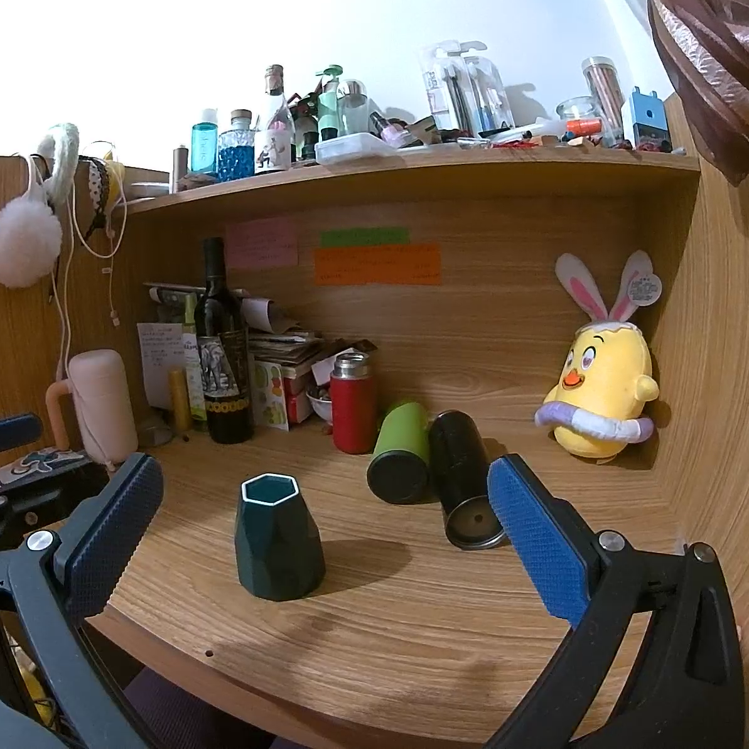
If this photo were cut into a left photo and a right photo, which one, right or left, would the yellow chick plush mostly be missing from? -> Left.
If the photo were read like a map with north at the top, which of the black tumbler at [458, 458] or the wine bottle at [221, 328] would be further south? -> The black tumbler.
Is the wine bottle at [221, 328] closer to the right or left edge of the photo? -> Left.
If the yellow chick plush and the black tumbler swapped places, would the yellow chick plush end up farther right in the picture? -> No.
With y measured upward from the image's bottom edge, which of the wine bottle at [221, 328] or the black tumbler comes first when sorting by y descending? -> The wine bottle.
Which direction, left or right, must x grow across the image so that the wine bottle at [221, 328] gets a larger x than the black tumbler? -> Left.
